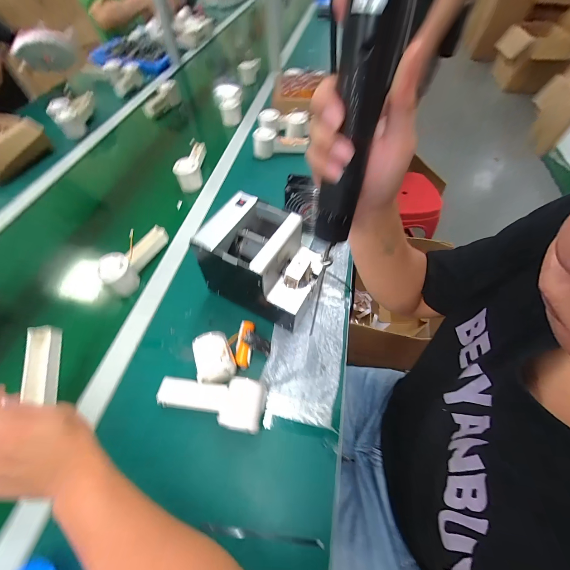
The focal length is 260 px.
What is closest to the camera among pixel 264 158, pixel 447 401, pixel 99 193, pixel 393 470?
pixel 447 401

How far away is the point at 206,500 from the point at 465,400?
341mm

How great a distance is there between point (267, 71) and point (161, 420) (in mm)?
1316

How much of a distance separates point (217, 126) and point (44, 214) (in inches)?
43.05

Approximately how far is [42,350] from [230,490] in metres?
0.309

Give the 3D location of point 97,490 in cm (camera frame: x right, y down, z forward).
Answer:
(-17.5, 19.2, 24.2)

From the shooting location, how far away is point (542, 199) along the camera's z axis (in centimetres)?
175.4

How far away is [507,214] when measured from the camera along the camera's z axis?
1.807 m

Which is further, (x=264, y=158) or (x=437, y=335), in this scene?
(x=264, y=158)

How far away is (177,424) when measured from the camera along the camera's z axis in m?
0.388

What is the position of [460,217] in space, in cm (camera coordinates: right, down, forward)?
(126.0, -48.3, 186.5)

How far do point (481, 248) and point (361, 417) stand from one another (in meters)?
0.379

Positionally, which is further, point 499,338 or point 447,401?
point 447,401

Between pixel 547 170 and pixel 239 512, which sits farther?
pixel 547 170

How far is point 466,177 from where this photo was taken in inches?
70.16

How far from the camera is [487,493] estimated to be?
0.664 ft

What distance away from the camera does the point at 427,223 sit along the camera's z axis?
3.449ft

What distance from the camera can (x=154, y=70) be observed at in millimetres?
1080

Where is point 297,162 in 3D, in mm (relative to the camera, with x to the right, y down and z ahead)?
(38, -370, 785)

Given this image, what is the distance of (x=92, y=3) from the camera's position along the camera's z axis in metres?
1.272

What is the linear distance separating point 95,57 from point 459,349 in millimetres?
1496

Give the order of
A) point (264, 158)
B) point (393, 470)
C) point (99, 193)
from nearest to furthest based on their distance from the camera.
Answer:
1. point (393, 470)
2. point (264, 158)
3. point (99, 193)

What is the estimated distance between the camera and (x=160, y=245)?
0.549 meters
